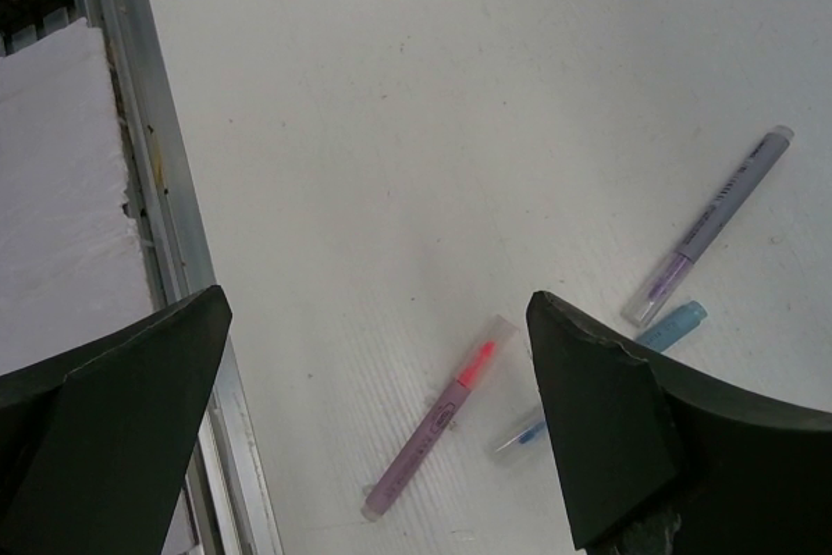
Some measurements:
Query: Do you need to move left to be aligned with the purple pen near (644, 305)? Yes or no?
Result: no
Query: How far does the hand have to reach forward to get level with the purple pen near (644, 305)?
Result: ~6.1 cm
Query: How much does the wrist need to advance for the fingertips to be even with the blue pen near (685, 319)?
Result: ~5.2 cm
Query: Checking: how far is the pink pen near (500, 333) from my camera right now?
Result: ~27.9 cm
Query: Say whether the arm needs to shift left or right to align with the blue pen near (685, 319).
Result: right
